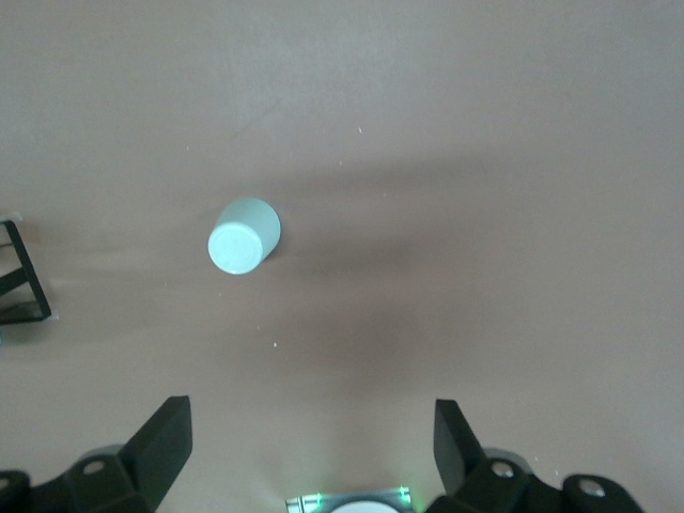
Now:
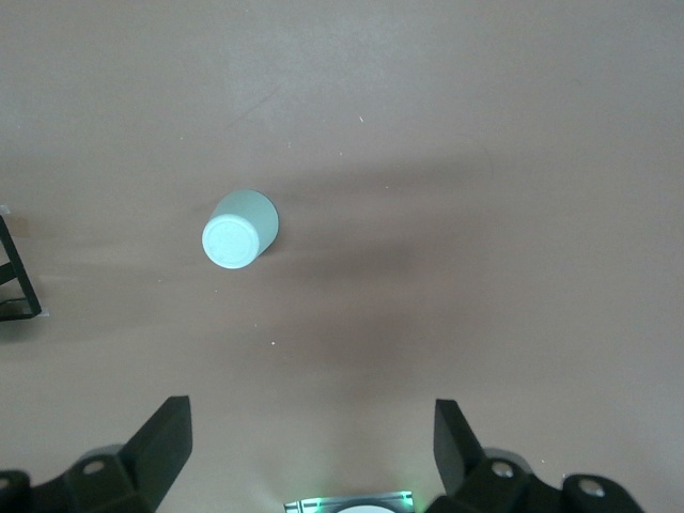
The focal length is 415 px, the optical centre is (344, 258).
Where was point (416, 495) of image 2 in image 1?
[414, 492]
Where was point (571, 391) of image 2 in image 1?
[563, 391]
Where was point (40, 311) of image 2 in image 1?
[50, 314]
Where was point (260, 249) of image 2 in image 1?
[263, 255]
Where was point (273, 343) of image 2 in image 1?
[275, 345]
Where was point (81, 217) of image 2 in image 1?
[91, 224]
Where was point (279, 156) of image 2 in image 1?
[281, 165]
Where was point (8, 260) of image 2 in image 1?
[20, 265]
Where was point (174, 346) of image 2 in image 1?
[180, 348]
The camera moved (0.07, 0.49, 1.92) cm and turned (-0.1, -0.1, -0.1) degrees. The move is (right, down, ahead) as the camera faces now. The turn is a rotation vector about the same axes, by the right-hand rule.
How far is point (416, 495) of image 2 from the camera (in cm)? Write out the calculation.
In image 1: (414, 492)
Lens distortion: small
Without the rotation = (414, 492) rotated by (0.1, 0.1, 0.1) degrees = (414, 491)
Parallax in y = 491 - 495 = -4 px, too small to triangulate
Depth by eye ≈ 63.5 cm
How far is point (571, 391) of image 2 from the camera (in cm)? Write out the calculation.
In image 1: (563, 391)
Lens distortion: small
Without the rotation = (563, 391) rotated by (0.1, 0.1, 0.1) degrees = (564, 391)
Parallax in x = 564 - 571 = -7 px, too small to triangulate
Depth by eye ≈ 57.5 cm
